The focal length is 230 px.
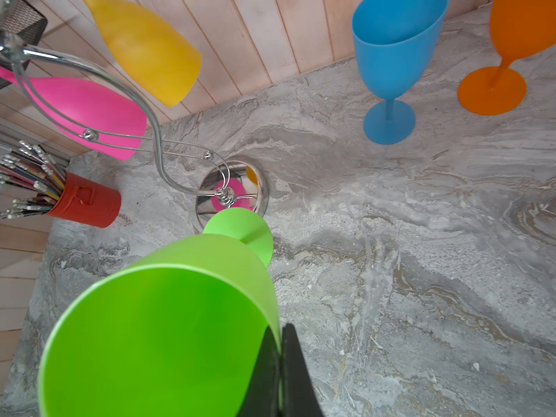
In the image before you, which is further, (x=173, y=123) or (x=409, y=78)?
(x=173, y=123)

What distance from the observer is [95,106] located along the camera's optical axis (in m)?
0.283

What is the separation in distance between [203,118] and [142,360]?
51.4cm

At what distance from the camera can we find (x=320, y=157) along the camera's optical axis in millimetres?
394

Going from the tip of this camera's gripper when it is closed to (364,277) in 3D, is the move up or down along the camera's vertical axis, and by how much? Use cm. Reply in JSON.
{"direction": "down", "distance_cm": 3.9}

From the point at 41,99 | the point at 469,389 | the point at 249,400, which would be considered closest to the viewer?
the point at 249,400

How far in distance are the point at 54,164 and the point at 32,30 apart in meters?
0.205

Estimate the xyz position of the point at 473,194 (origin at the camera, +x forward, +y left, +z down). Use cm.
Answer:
(29.8, -25.1, -1.7)

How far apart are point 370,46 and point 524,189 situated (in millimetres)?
251

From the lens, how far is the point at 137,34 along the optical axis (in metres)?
0.257

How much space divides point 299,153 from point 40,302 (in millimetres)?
703

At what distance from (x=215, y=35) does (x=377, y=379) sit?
561 millimetres

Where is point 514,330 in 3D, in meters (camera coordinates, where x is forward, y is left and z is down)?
(0.251, -0.254, 0.123)

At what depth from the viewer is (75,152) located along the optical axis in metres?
0.723

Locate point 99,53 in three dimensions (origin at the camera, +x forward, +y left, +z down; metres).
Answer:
(0.449, 0.347, -0.283)

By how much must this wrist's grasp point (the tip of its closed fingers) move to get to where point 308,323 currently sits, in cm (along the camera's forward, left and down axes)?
(23.5, -4.3, 10.3)

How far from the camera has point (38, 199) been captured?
451 mm

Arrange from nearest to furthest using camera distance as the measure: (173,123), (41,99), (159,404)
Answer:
(159,404) < (41,99) < (173,123)

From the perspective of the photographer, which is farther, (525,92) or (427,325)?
(525,92)

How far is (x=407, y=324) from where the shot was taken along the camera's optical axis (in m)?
0.287

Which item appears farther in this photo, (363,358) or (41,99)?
(363,358)

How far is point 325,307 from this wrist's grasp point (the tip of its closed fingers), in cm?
25.4

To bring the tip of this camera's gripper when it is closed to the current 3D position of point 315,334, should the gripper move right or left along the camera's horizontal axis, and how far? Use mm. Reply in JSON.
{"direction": "right", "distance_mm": 52}

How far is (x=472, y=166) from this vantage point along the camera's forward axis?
0.307 meters

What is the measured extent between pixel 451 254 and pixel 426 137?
0.159 meters

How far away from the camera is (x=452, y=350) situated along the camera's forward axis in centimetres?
26.5

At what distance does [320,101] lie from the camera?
1.398ft
